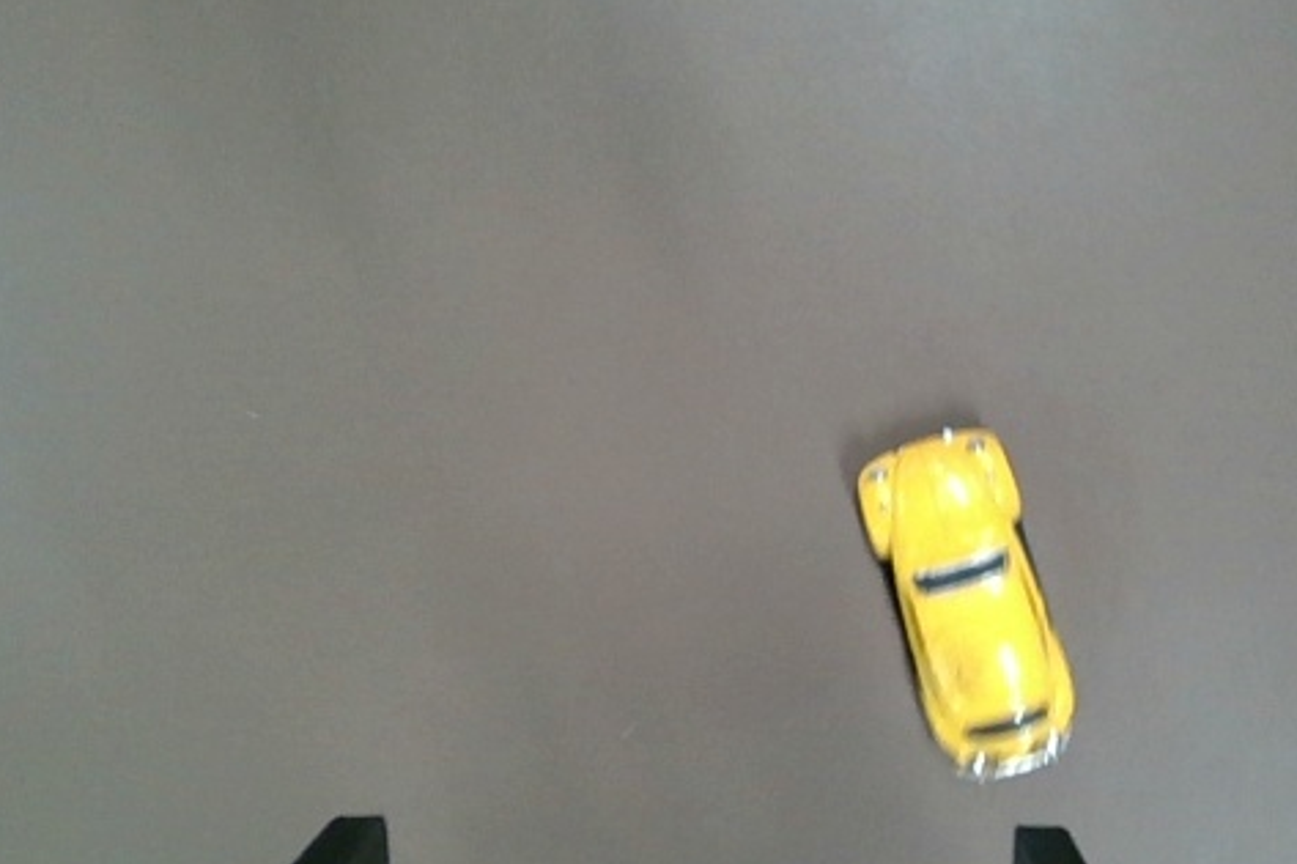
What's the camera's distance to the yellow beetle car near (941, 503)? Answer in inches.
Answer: Around 12.2 in.
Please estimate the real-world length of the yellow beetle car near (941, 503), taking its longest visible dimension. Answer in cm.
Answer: It's 10.9 cm long.
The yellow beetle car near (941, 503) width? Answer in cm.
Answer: I'd estimate 4.2 cm.
